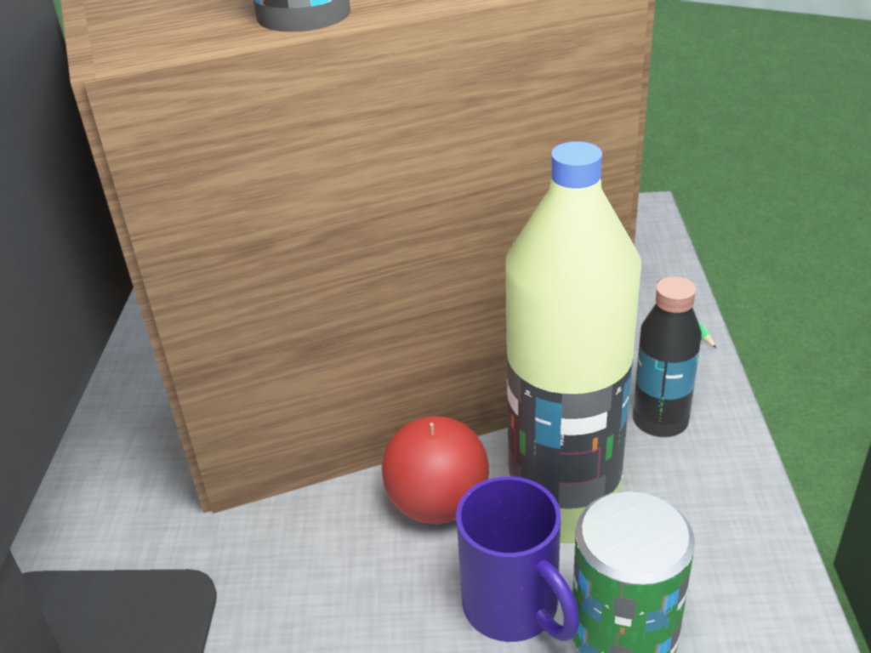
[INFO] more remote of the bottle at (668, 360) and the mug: The bottle.
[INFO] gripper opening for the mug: 67mm.
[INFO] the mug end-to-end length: 115mm.
